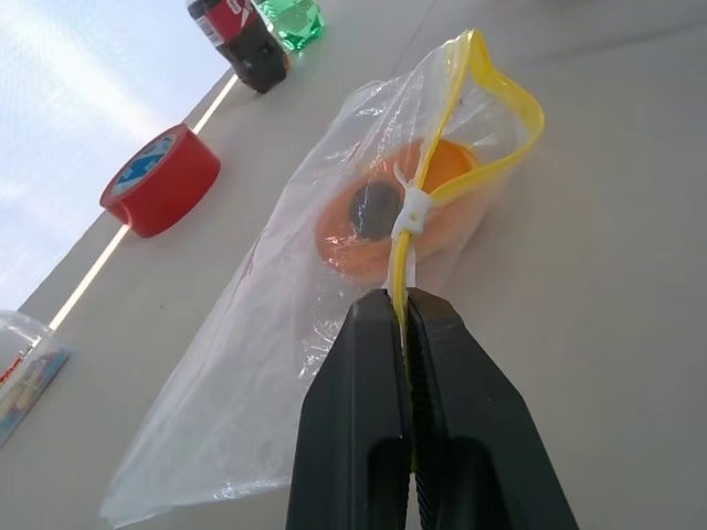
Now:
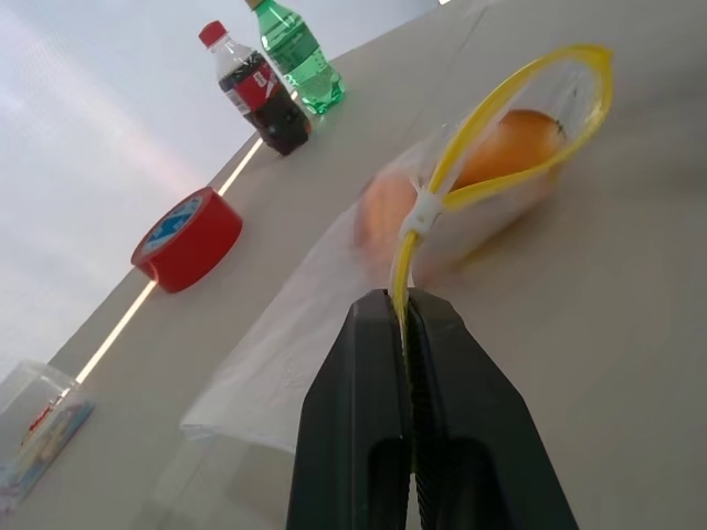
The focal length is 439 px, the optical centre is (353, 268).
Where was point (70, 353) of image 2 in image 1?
[39, 303]
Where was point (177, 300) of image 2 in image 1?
[153, 245]
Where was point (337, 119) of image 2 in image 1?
[316, 56]
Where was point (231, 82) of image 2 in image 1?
[202, 8]
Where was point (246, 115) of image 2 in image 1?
[219, 47]
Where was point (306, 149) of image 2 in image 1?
[284, 87]
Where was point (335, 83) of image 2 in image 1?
[314, 16]
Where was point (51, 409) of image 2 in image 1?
[22, 359]
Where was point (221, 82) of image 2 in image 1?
[190, 8]
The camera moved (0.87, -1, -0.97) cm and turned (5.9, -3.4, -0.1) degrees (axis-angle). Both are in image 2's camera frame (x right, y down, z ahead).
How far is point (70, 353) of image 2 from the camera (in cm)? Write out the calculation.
Same point in image 1: (39, 303)
Lens distortion: small
Without the rotation = (39, 303) rotated by (-5.9, 3.4, 0.1) degrees = (73, 346)
Disparity in y = 346 - 353 = -7 px, too small to triangulate
Estimated depth ≈ 46.7 cm
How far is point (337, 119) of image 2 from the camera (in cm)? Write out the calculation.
Same point in image 1: (316, 56)
Lens distortion: small
Without the rotation = (316, 56) rotated by (-5.9, 3.4, 0.1) degrees = (343, 110)
Disparity in y = 110 - 119 = -9 px, too small to triangulate
Estimated depth ≈ 49.6 cm
